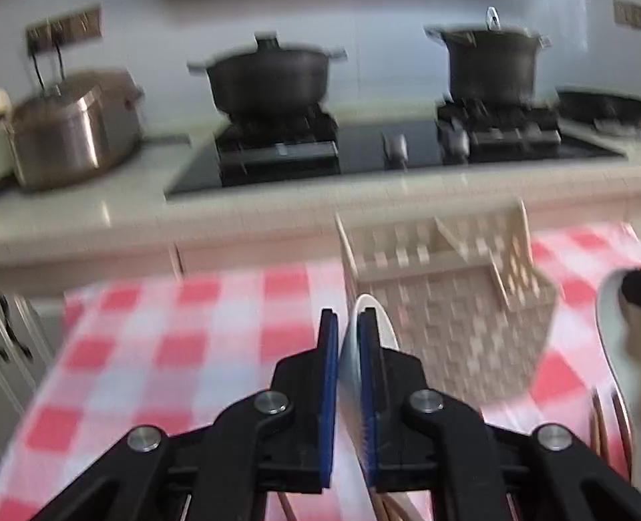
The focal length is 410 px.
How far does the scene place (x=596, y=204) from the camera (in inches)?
21.90

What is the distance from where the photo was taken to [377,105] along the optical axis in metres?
1.02

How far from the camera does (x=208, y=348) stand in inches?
16.29

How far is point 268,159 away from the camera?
0.69 metres

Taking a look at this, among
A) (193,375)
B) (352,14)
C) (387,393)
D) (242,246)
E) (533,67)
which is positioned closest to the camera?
(387,393)

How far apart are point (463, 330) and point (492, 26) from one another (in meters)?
0.70

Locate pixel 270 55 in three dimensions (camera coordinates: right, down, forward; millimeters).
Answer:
(-89, -341, 631)

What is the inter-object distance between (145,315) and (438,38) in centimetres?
72.8

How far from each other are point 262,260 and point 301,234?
0.210ft

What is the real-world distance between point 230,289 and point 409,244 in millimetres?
278

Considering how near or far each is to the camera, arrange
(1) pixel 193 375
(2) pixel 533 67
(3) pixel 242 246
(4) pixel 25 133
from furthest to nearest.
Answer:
1. (2) pixel 533 67
2. (4) pixel 25 133
3. (3) pixel 242 246
4. (1) pixel 193 375

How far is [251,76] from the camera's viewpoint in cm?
63.5

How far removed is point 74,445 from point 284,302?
0.29m

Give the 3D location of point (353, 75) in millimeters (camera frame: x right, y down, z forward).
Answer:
(82, -477, 993)

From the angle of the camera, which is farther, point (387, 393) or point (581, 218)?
point (581, 218)

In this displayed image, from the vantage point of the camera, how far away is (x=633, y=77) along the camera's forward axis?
1.02 m

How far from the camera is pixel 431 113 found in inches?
39.92

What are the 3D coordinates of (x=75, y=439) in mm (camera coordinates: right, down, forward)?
(-219, 164, 296)

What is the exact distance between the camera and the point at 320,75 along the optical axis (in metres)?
0.69

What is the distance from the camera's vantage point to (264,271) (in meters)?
0.55

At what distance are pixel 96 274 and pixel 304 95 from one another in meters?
0.45

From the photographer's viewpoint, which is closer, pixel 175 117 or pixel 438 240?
pixel 438 240

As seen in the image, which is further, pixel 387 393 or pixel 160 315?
pixel 160 315
